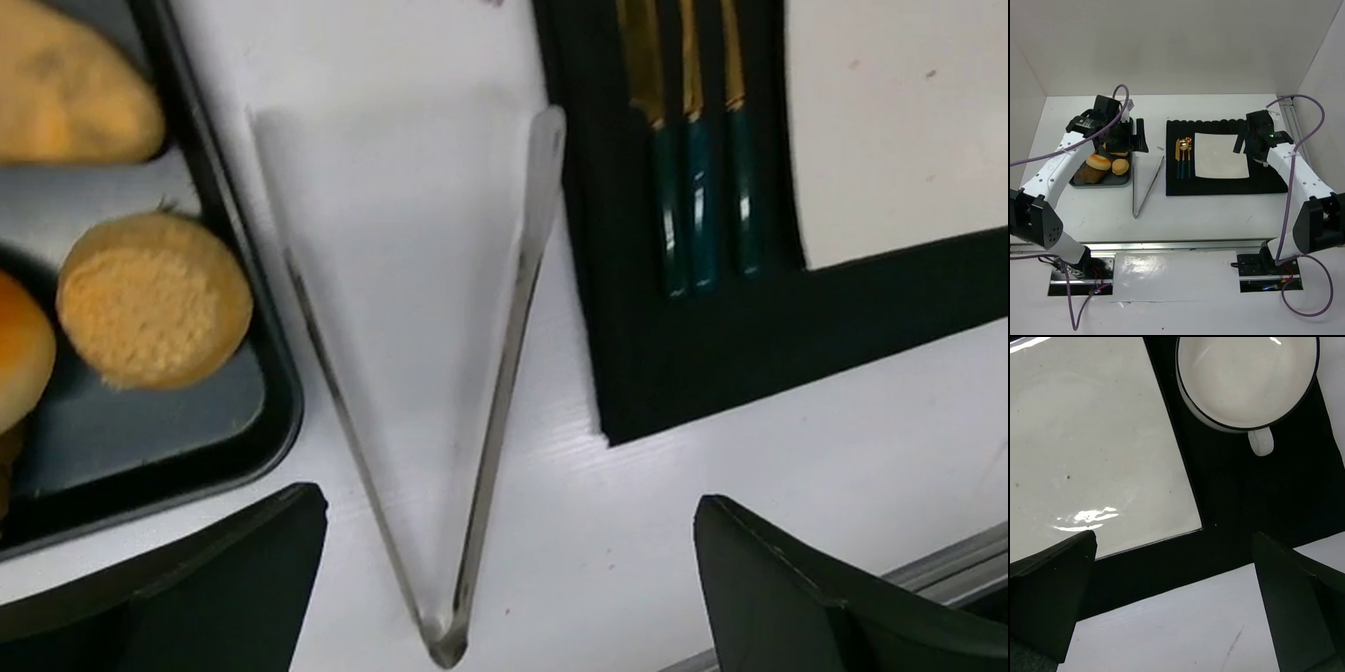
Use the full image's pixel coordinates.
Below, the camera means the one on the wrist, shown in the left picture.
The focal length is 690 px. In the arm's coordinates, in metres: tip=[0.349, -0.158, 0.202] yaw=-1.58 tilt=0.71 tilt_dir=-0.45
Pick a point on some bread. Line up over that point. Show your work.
Bread: at (152, 299)
Where the gripper would land: (383, 367)
Error right in the image ≈ -0.087 m
Error up in the image ≈ 0.035 m
Image right, in the arm's axes = (cos(yaw), sin(yaw)) = (cos(-1.58), sin(-1.58)) = (-0.009, -1.000)
Image up, in the arm's axes = (-sin(yaw), cos(yaw)) = (1.000, -0.009)
Move = error right × image right + error up × image up = -0.087 × (-0.009, -1.000) + 0.035 × (1.000, -0.009) = (0.036, 0.087) m
Target = tip + move = (0.349, -0.158) + (0.036, 0.087) = (0.385, -0.071) m
Length of the move = √(0.036² + 0.087²) = 0.094 m
Lined up before moving (within 0.02 m)? 0.094 ≥ 0.02, so no
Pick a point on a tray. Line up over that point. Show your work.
Tray: at (281, 411)
Where the gripper would land: (383, 367)
Error right in the image ≈ -0.047 m
Error up in the image ≈ -0.015 m
Image right, in the arm's axes = (cos(yaw), sin(yaw)) = (cos(-1.58), sin(-1.58)) = (-0.009, -1.000)
Image up, in the arm's axes = (-sin(yaw), cos(yaw)) = (1.000, -0.009)
Move = error right × image right + error up × image up = -0.047 × (-0.009, -1.000) + (-0.015) × (1.000, -0.009) = (-0.015, 0.047) m
Target = tip + move = (0.349, -0.158) + (-0.015, 0.047) = (0.334, -0.111) m
Length of the move = √((-0.015)² + 0.047²) = 0.049 m
Lined up before moving (within 0.02 m)? 0.049 ≥ 0.02, so no
